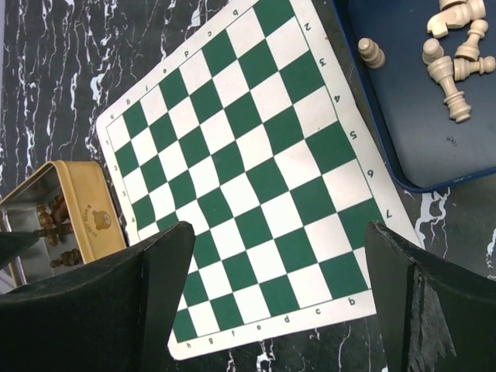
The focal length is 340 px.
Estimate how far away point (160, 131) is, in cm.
40.0
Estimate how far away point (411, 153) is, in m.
0.27
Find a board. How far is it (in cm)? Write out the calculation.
Location: (239, 150)
Edge pixels: (194, 33), (306, 329)
Size in pixels = sqrt((306 - 194)^2 + (329 - 33)^2) = 316 px
Real size ≈ 33.4 cm
Distance from the camera = focal length * real size / size in pixels = 340 * 33.4 / 316 = 35.9 cm
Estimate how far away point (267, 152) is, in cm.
33.4
